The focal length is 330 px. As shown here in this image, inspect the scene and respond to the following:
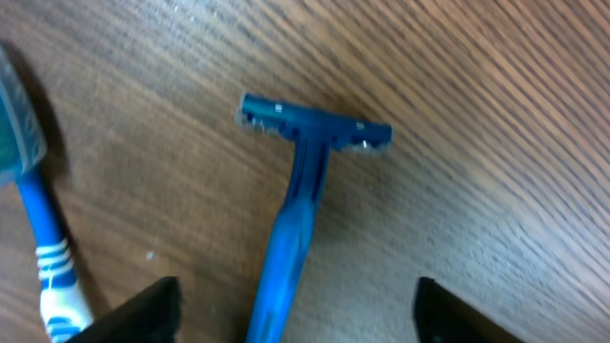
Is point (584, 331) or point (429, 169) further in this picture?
point (584, 331)

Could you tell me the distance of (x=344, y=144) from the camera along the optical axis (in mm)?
91

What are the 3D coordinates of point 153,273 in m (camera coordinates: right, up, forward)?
(-0.052, -0.035, 0.111)

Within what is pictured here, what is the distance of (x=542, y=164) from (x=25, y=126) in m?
0.151

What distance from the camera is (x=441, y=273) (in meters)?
0.118

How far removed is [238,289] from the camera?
0.378 feet

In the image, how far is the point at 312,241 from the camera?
111mm

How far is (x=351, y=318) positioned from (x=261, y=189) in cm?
6.1

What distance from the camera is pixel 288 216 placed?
0.092 meters

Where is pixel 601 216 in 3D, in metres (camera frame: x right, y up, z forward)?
(0.102, -0.016, 0.115)

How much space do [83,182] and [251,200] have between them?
51 millimetres

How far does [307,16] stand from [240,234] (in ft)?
0.225

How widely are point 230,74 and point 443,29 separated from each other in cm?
6.0

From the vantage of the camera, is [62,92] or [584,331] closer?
[62,92]

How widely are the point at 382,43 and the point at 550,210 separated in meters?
0.081

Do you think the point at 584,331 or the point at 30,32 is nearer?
the point at 30,32

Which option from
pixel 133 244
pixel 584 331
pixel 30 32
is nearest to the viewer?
pixel 30 32

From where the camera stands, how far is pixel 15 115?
3.22 inches

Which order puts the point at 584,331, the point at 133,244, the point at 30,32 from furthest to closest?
the point at 584,331, the point at 133,244, the point at 30,32

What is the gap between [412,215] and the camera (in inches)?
4.33

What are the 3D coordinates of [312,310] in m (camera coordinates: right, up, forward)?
(0.003, -0.051, 0.121)

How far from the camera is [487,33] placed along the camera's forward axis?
0.093m

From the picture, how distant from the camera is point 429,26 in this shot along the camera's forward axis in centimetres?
9.1
